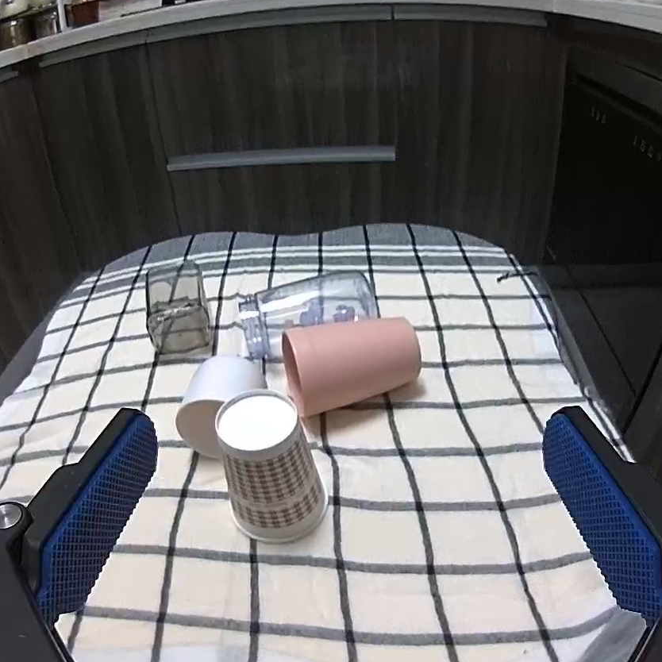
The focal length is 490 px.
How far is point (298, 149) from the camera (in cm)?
115.4
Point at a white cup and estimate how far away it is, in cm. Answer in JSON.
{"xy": [221, 379], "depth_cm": 35.1}
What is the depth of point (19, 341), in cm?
106.4
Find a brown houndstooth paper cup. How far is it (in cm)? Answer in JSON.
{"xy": [278, 498], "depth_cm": 27.9}
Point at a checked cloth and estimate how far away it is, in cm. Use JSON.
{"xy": [445, 590], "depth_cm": 26.0}
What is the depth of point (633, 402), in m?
0.72
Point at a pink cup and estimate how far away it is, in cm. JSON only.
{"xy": [335, 365], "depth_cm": 37.2}
